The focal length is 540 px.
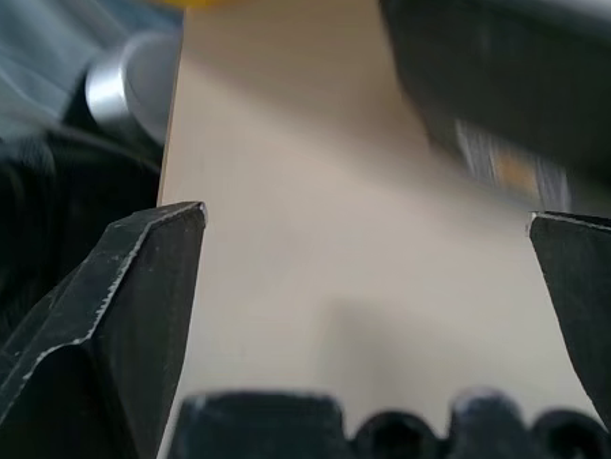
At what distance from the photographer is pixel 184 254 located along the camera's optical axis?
90mm

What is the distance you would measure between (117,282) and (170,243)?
0.017 metres

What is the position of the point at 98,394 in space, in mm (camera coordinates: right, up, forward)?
(-24, -19, 63)

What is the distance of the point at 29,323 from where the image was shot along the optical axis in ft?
0.211

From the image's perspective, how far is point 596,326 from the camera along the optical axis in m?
0.081

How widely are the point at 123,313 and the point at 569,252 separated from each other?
70 millimetres

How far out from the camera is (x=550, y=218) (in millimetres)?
94

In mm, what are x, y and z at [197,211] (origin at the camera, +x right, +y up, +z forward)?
(-20, 3, 99)

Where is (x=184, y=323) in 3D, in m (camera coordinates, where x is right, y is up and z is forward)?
(-0.020, -0.015, 0.090)

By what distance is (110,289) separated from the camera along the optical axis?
0.066m

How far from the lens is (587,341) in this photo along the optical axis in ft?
0.277

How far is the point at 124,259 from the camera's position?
7.0cm

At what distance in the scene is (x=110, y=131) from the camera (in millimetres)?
381

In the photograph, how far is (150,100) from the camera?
0.375m
